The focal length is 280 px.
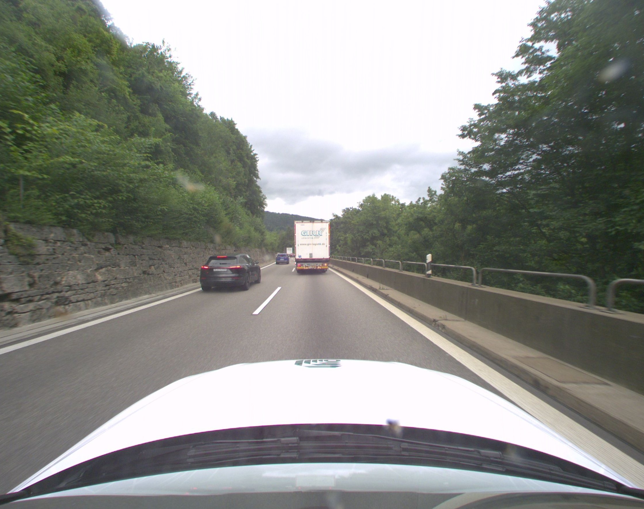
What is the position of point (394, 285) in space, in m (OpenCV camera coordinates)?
(2.81, 1.20, 11.01)

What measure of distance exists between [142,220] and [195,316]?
5837 millimetres

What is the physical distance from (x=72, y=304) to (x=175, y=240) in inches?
276

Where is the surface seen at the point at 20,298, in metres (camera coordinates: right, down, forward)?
(-6.47, 0.93, 5.82)

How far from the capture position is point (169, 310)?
7973mm

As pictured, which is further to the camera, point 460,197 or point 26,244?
point 460,197

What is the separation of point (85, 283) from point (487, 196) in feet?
57.3

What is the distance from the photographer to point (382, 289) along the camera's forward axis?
10907mm

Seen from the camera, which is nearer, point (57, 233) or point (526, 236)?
point (57, 233)

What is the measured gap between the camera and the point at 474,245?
15.0 m

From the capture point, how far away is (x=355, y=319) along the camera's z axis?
6.48m

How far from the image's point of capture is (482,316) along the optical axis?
5.40 m

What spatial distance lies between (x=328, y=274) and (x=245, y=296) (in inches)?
453

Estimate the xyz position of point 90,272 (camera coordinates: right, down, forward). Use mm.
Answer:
(-6642, 502, 7849)

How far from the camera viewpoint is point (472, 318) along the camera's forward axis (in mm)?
5746

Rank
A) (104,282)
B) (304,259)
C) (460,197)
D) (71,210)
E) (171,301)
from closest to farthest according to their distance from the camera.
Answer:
(71,210), (104,282), (171,301), (460,197), (304,259)

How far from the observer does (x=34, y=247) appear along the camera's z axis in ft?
20.9

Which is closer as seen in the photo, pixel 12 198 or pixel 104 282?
pixel 12 198

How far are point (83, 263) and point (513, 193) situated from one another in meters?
16.6

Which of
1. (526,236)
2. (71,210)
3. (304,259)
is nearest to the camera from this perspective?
(71,210)

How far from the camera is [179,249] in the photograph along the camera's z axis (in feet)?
45.2

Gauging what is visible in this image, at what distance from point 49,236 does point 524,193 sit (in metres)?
18.8

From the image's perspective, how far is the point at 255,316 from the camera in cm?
698
